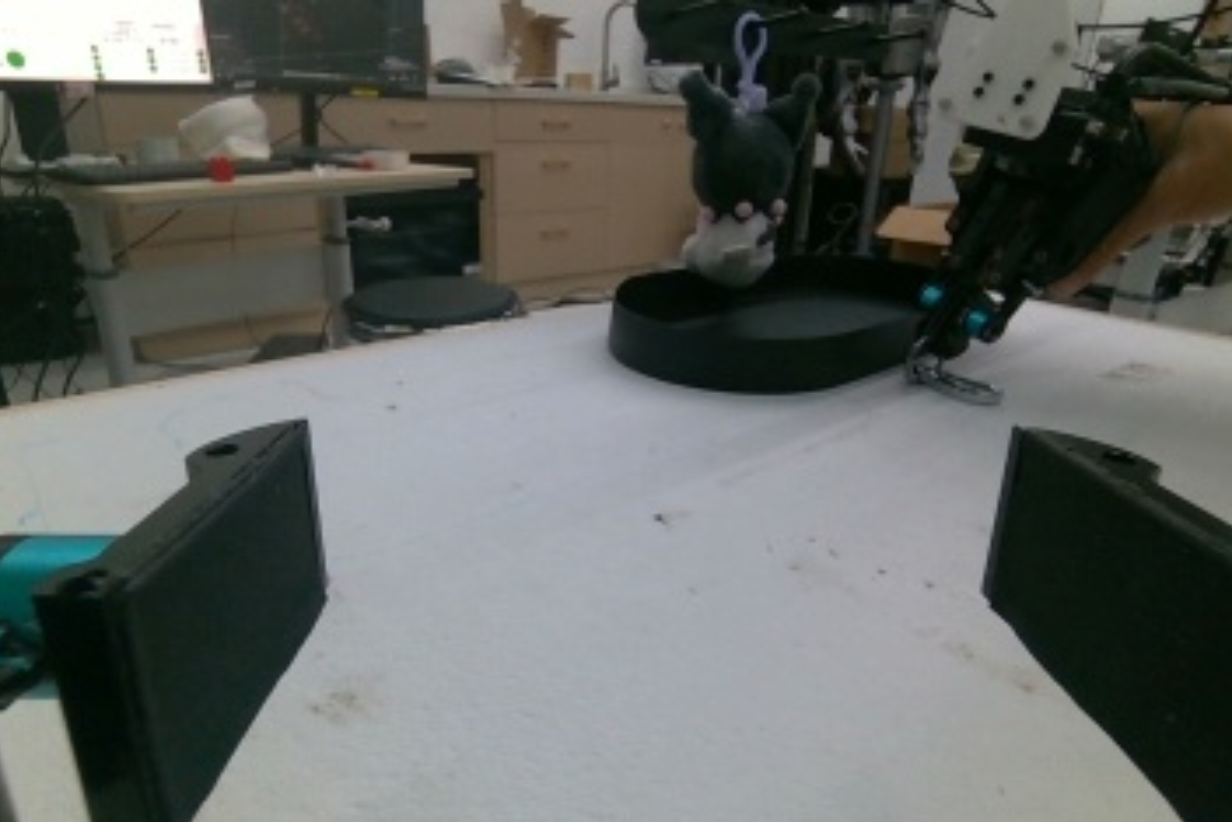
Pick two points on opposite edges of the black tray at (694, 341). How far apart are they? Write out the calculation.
Real span ≈ 17.3 cm
Edges: (610, 323), (915, 323)
Span in pixels = 915 - 610 = 305 px
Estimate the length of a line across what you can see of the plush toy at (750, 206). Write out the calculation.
Real span ≈ 10.3 cm
Edges: (750, 113), (750, 281)
Span in pixels = 281 - 113 = 168 px
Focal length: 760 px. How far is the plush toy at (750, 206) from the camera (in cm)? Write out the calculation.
Distance = focal length × real span / span in pixels = 760 × 10.3 / 168 = 46.6 cm
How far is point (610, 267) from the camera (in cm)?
334.0
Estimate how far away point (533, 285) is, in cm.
311.3
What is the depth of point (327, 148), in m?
1.816
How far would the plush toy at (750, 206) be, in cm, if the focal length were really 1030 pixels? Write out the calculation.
Distance = focal length × real span / span in pixels = 1030 × 10.3 / 168 = 63.1 cm
